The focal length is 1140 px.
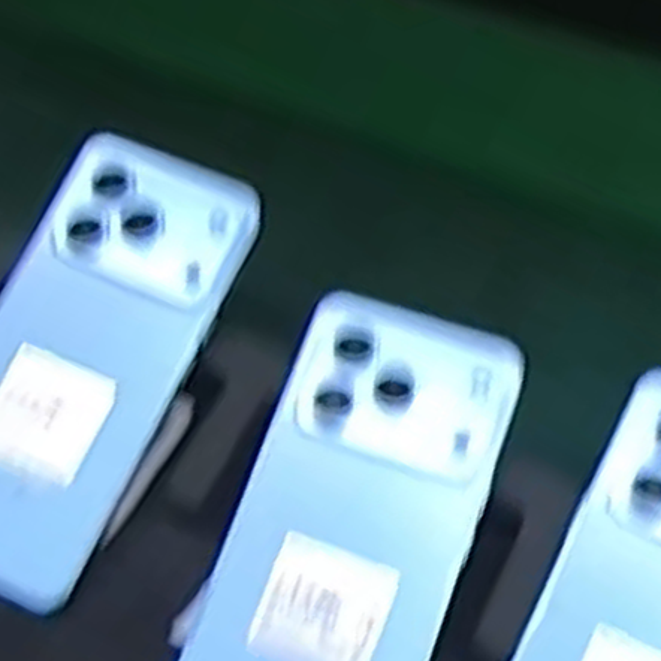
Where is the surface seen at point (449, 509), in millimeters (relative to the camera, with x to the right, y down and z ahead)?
(39, 59, 374)

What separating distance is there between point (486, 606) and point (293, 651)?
0.063 metres

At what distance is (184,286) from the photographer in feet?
1.340

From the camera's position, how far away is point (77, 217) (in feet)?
1.386

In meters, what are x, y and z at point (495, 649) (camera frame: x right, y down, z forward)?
(0.052, 0.100, 0.354)

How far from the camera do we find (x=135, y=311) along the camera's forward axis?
408mm

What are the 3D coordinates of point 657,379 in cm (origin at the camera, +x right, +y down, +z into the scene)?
(10.7, 1.6, 37.2)

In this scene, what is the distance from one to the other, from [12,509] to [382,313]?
14.2 centimetres

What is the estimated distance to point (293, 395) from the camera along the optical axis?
0.390 meters

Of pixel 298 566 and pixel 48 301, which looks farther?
pixel 48 301

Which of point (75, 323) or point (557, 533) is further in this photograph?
point (75, 323)

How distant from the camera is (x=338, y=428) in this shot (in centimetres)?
38.5

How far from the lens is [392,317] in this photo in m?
0.396

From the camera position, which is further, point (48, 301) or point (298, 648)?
point (48, 301)

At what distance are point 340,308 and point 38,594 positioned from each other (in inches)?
5.49

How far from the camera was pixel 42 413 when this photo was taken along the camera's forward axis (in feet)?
1.298

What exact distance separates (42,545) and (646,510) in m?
0.199

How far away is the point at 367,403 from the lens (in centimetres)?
38.6

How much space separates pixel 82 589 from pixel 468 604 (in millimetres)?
129

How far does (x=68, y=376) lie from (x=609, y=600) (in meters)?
0.198

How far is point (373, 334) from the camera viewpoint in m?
0.393
